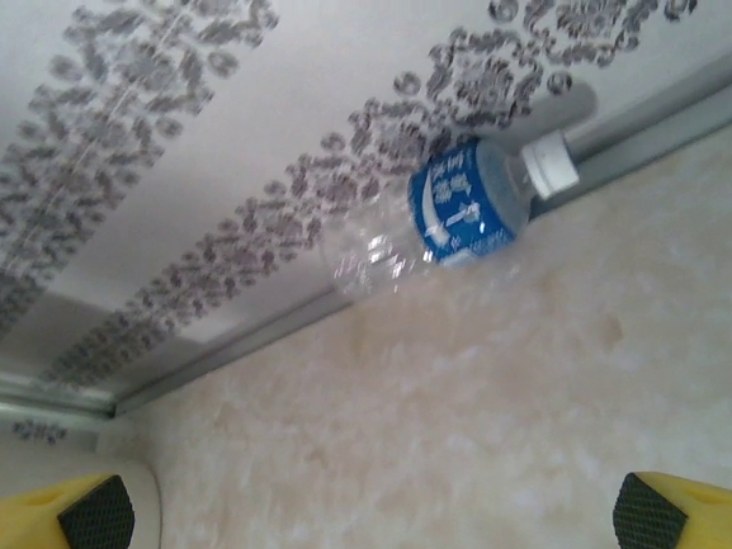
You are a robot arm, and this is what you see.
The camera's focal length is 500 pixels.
Prompt: How far should the blue label near (461, 227) move left/right, up/down and forward/back, in the camera's frame, to reach where the white cap near (551, 167) is? [m] Roughly is fine.
Response: 0.05 m to the right, 0.03 m up, 0.01 m back

Prompt: Is the white cap near (551, 167) thinner than 0.01 m in width?
Response: no

